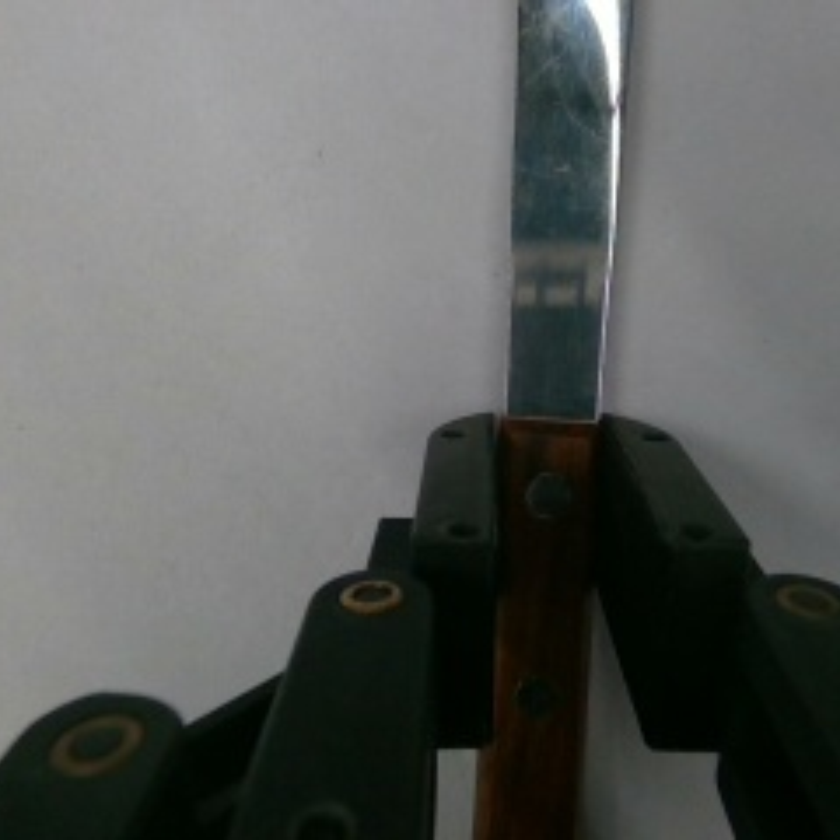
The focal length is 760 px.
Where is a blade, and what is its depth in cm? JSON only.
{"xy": [558, 169], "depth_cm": 9.4}
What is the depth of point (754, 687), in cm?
6.3
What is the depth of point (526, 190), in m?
0.098
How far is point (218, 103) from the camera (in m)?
0.104
